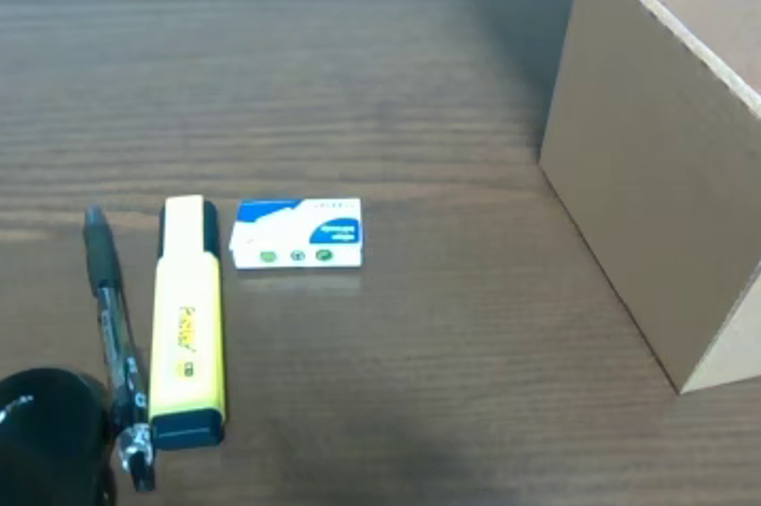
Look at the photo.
Set the gripper width for the yellow highlighter at (185,333): how wide is it?
Answer: Somewhere near 2.5 cm.
Distance, the dark pen at (130,416) to the yellow highlighter at (185,333)?
Answer: I get 3.6 cm.
